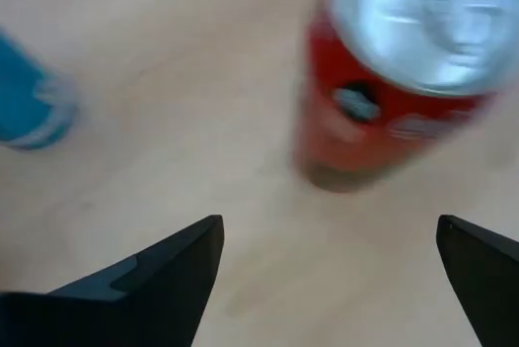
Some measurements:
The in-plane displacement between the gripper axis and the red canned beverage amounts to 2 cm right and 6 cm up.
The in-plane displacement between the gripper axis and the blue can amounts to 15 cm left and 4 cm up.
Looking down the gripper's axis, the fingertips are behind the blue can by 7 cm.
